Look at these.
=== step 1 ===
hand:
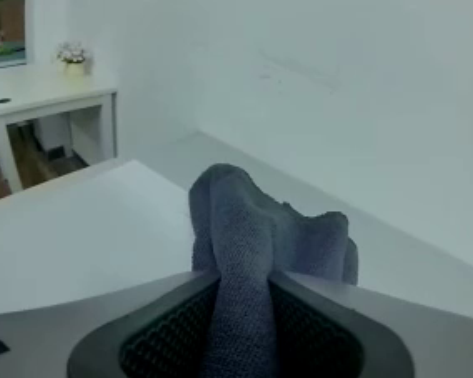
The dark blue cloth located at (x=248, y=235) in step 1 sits 11.7 centimetres from the camera.
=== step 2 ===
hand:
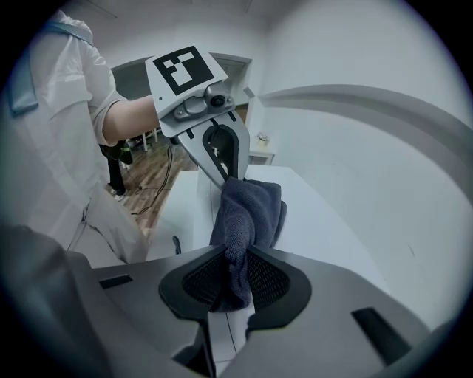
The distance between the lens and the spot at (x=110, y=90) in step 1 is 107.8 centimetres.
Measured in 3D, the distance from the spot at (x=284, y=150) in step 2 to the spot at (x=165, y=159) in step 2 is 252.8 centimetres.
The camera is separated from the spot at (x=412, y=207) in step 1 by 54.6 centimetres.
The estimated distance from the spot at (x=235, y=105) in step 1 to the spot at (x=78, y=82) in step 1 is 88.2 centimetres.
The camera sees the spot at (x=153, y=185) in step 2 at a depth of 160.6 centimetres.
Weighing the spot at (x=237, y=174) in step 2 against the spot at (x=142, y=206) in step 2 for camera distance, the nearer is the spot at (x=237, y=174) in step 2.
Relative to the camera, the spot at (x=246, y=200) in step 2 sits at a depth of 13.0 centimetres.
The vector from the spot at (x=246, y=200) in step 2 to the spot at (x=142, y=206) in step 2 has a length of 172.8 centimetres.
